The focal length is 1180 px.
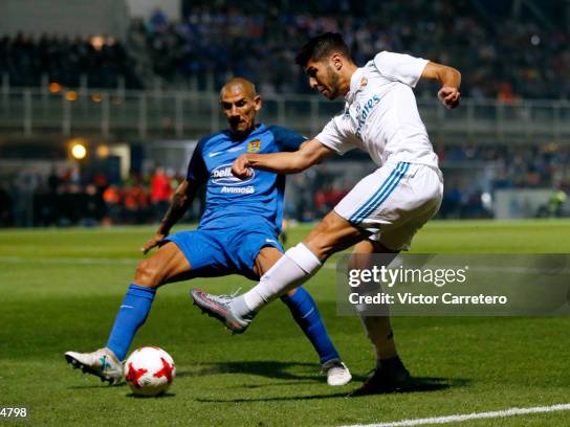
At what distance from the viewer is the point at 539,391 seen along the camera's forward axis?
646 centimetres

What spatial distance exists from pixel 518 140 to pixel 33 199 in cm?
1708

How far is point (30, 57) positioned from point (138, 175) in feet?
16.2

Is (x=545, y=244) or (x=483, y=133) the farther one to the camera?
(x=483, y=133)

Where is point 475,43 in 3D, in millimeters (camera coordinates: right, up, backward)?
(7736, 6926, -47917)

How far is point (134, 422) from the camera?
5.72 metres

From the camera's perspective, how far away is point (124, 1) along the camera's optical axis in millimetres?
40877

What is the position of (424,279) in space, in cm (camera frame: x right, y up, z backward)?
(182, -87, -1535)

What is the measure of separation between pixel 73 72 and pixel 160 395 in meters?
30.7

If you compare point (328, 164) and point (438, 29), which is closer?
point (328, 164)

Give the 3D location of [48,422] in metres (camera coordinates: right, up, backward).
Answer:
(-1.15, -1.02, -5.73)

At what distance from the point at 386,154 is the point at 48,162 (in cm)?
2994

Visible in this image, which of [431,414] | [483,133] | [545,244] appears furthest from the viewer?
[483,133]

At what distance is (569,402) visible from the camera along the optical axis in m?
6.02

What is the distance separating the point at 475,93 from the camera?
45.1 metres

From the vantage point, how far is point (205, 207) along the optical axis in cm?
798

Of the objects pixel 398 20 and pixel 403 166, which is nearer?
pixel 403 166

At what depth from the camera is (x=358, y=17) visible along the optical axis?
4808cm

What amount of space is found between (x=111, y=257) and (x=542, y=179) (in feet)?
87.8

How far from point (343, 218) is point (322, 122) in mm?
31054

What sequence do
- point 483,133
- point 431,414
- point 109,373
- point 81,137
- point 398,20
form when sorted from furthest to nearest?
1. point 398,20
2. point 483,133
3. point 81,137
4. point 109,373
5. point 431,414

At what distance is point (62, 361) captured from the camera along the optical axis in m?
8.35

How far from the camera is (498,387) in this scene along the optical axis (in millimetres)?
6659
